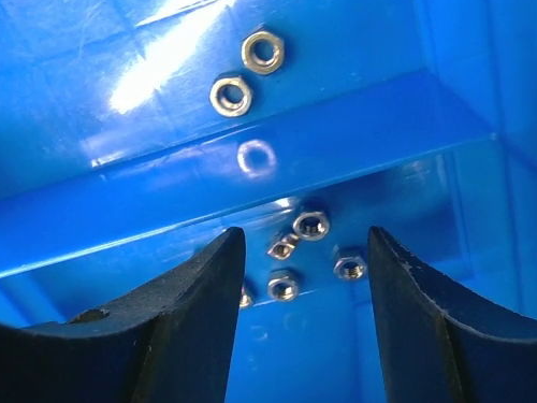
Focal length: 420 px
The distance between the lens and the tiny silver nut at x=262, y=67 is 14 cm.
